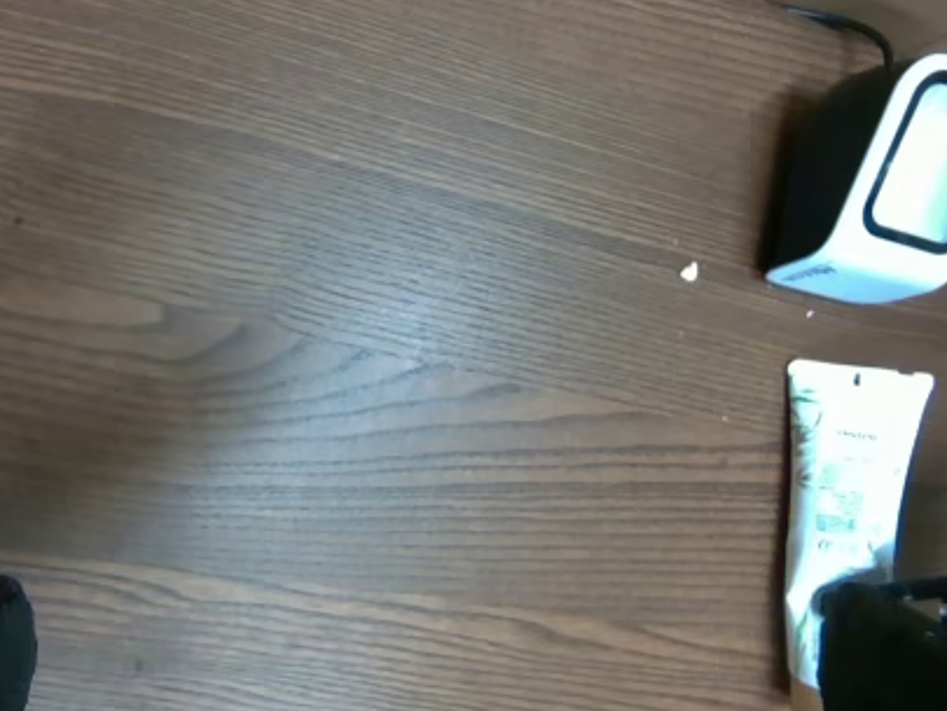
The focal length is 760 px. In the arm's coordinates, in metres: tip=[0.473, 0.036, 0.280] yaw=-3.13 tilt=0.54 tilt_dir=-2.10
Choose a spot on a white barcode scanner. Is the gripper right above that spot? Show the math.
White barcode scanner: pixel (915, 132)
Spot straight below the gripper: (237, 423)
Gap right in the picture ~ 0.324 m
Gap up in the picture ~ 0.149 m
Picture right, in the arm's axes = (cos(yaw), sin(yaw)) = (cos(-3.13), sin(-3.13)) = (-1.000, -0.012)
Picture up, in the arm's axes = (-sin(yaw), cos(yaw)) = (0.012, -1.000)
Move = gap right * picture right + gap up * picture up = 0.324 * (-1.000, -0.012) + 0.149 * (0.012, -1.000) = (-0.322, -0.153) m
Target = tip + move = (0.473, 0.036) + (-0.322, -0.153) = (0.151, -0.117) m
Distance to move = sqrt((-0.322)**2 + (-0.153)**2) = 0.357 m
Lined up (within 0.02 m)? 0.357 >= 0.02, so no
